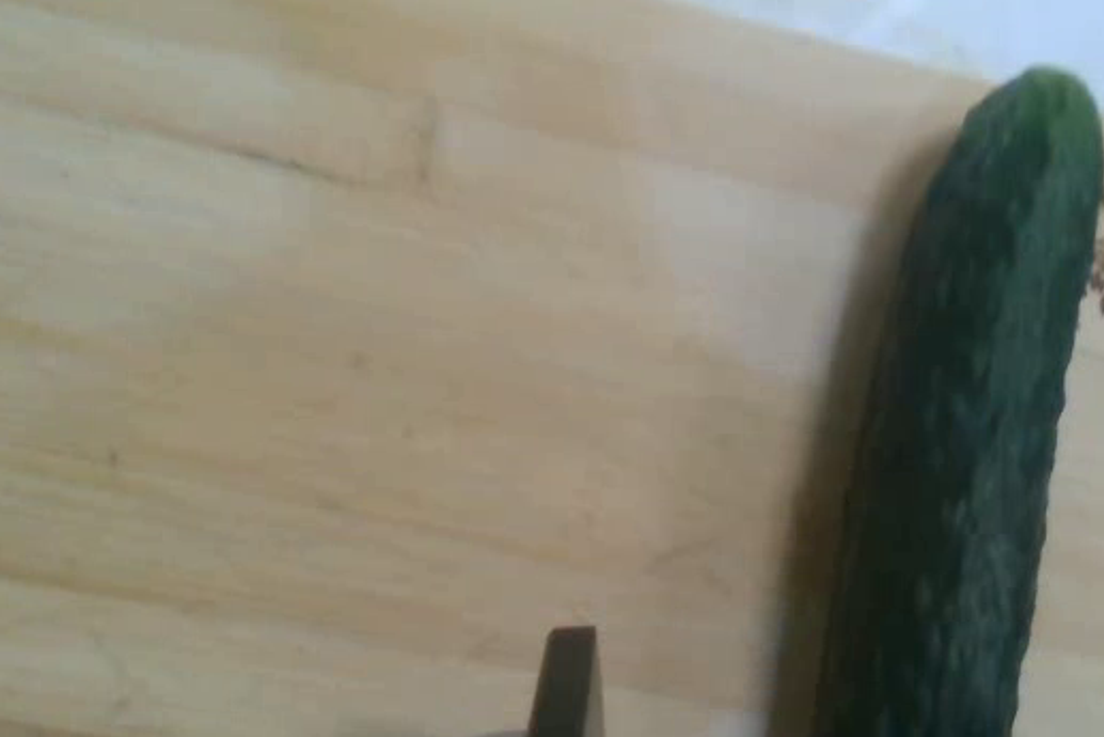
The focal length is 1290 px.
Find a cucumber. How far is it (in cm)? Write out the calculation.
Position in the image: (961, 503)
Opposite edges: (857, 457), (1048, 488)
Size in the image = sqrt((1048 - 857)^2 + (488 - 457)^2) = 193 px
Real size: about 3.7 cm
Distance = focal length * real size / size in the image = 1290 * 3.7 / 193 = 24.7 cm
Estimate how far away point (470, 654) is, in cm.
24.4
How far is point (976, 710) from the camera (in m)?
0.224
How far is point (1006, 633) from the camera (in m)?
0.231
